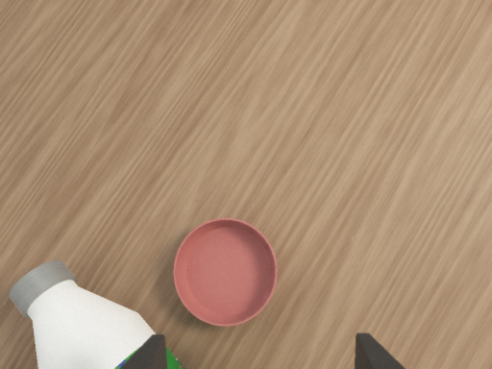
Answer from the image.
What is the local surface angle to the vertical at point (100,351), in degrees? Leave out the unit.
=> 56
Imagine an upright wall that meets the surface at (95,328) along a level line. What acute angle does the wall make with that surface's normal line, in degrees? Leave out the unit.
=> 48
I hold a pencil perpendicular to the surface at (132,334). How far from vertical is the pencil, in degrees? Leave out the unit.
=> 67
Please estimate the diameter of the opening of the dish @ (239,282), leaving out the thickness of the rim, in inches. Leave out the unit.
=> 2
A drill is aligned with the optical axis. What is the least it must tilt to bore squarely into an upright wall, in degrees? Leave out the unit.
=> 77
